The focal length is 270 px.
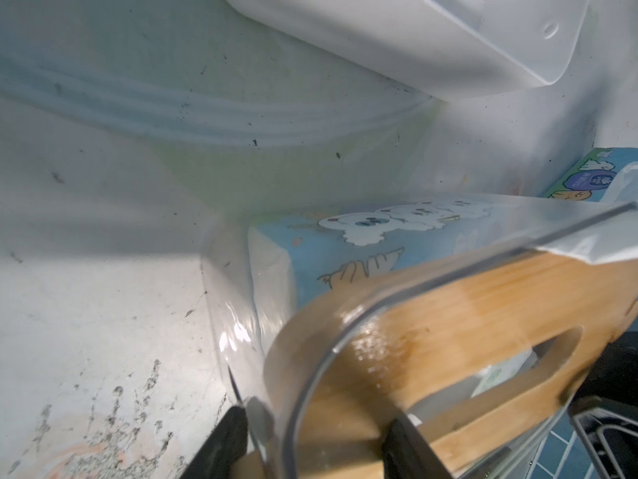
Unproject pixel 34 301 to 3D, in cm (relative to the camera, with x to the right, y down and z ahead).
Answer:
(-11.8, 2.4, 10.7)

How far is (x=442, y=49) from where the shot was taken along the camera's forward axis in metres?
0.125

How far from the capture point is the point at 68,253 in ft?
0.359

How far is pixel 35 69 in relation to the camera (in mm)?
95

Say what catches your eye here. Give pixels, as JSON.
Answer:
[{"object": "clear box", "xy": [236, 335]}]

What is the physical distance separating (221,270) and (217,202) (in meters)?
0.032

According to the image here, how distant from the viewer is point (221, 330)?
0.480 feet

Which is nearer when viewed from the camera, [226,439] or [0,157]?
[226,439]

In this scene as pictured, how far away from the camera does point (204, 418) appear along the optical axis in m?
0.158

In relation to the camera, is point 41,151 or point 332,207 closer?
point 41,151

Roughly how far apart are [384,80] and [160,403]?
21.7cm

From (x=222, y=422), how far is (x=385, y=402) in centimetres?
5.2

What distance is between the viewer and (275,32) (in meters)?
0.131

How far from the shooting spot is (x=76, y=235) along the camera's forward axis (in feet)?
0.359

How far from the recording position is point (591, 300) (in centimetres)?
9.9

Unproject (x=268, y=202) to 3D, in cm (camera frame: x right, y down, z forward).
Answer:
(-2.8, -1.8, 14.8)

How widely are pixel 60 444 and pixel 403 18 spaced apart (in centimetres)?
23.3

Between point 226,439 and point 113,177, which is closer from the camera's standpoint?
point 226,439
